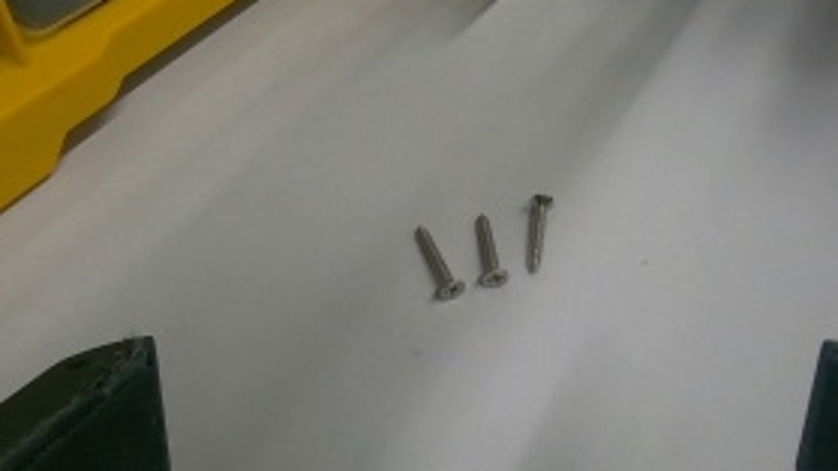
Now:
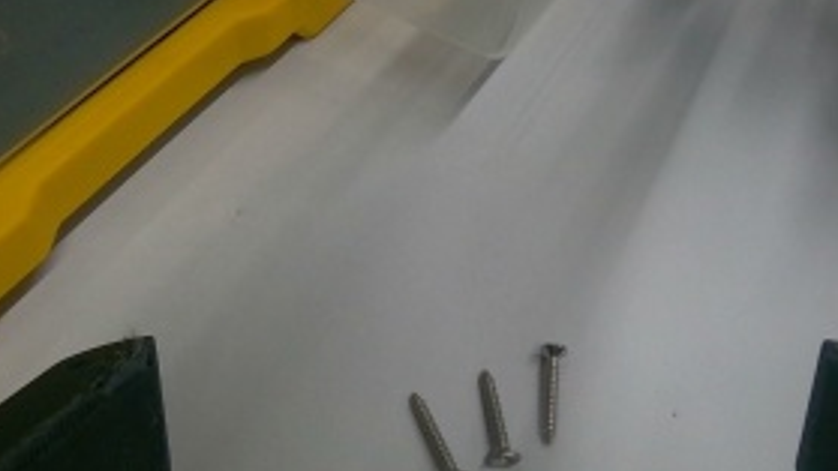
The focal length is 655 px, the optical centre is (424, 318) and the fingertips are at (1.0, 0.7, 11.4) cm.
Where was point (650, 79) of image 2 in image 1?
[642, 10]
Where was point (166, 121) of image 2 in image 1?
[218, 4]
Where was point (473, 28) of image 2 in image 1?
out of view
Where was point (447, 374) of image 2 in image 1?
[450, 214]
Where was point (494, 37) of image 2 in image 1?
out of view
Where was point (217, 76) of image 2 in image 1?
out of view
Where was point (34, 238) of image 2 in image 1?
[104, 80]
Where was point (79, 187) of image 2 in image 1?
[144, 45]
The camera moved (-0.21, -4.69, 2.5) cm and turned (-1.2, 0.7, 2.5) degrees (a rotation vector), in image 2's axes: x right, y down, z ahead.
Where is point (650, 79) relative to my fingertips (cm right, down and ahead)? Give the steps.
Match in image 1: (642, 10)
Lens distortion: small
Without the rotation = (642, 10) rotated by (1.2, -0.7, -2.5) degrees = (621, -15)
Shift in y = -15 - 79 = -94 px
Pixels from centre = -15 - 318 = -333 px
Depth = (focal length * move down - pixels from centre * move ahead) / shift = (655 * (-4.69) - (-333) * 2.5) / (-94) = (-3071.95 - (-832.5)) / (-94) = -2239.45 / (-94) = 23.8 cm
Right of the camera = (x - centre x) * depth / focal length = (650 - 424) * 23.8 / 655 = 8.2 cm
Down from the camera = (y - centre y) * depth / focal length = (79 - 318) * 23.8 / 655 = -8.7 cm
From the fingertips = (right, down, depth) - fingertips = (8.2, -8.7, 23.8) - (1.0, 0.7, 11.4) = (7.2, -9.4, 12.4) cm
If I closed now, would that point be between the fingertips? no
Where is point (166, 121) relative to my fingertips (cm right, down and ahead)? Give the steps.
Match in image 1: (218, 4)
Lens distortion: small
Without the rotation = (218, 4) rotated by (1.2, -0.7, -2.5) degrees = (193, -5)
Shift in y = -5 - 121 = -126 px
Pixels from centre = -5 - 318 = -323 px
Depth = (focal length * move down - pixels from centre * move ahead) / shift = (655 * (-4.69) - (-323) * 2.5) / (-126) = (-3071.95 - (-807.5)) / (-126) = -2264.45 / (-126) = 18.0 cm
Right of the camera = (x - centre x) * depth / focal length = (166 - 424) * 18.0 / 655 = -7.1 cm
Down from the camera = (y - centre y) * depth / focal length = (121 - 318) * 18.0 / 655 = -5.4 cm
From the fingertips = (right, down, depth) - fingertips = (-7.1, -5.4, 18.0) - (1.0, 0.7, 11.4) = (-8.1, -6.1, 6.6) cm
If I closed now, would that point be between the fingertips? no
